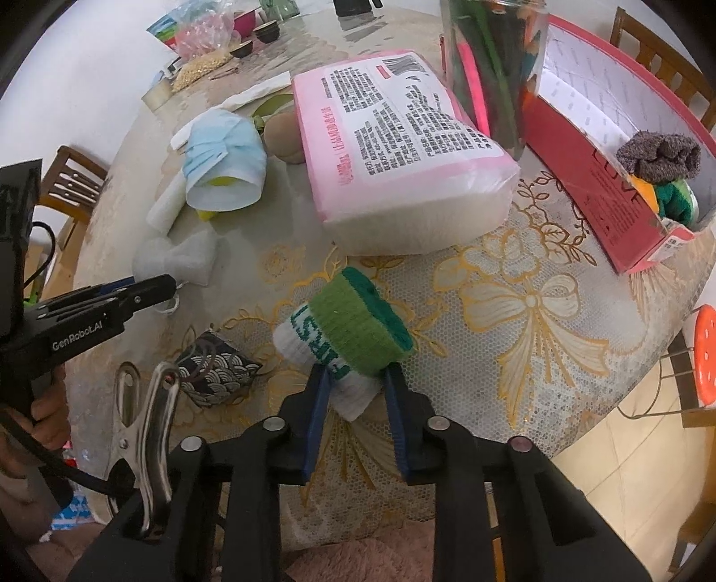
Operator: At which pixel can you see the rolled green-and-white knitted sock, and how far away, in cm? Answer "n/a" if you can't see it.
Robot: (345, 343), 11 cm
